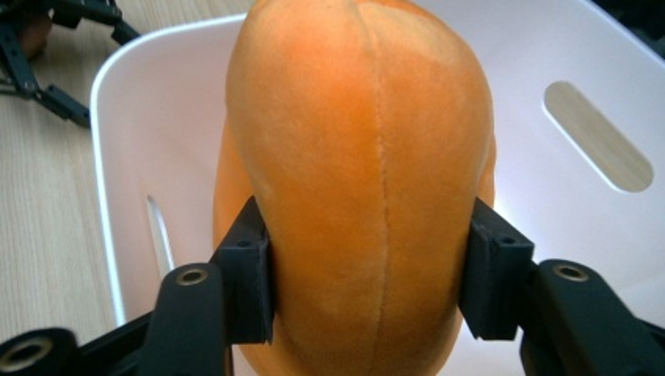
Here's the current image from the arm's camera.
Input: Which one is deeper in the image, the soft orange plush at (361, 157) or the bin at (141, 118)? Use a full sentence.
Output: Between the bin at (141, 118) and the soft orange plush at (361, 157), the object deeper in the scene is the bin.
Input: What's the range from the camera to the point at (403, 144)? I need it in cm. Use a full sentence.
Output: The camera is separated from the point at (403, 144) by 6.6 cm.
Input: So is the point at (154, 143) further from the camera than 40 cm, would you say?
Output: no
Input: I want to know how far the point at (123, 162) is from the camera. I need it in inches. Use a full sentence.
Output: The estimated depth of the point at (123, 162) from the camera is 4.9 in.
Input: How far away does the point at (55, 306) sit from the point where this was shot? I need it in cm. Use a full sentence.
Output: From the viewpoint of this photo, the point at (55, 306) is 21.8 cm away.
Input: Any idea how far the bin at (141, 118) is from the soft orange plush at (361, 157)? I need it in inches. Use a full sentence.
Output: From the bin at (141, 118) to the soft orange plush at (361, 157) it is 4.7 in.
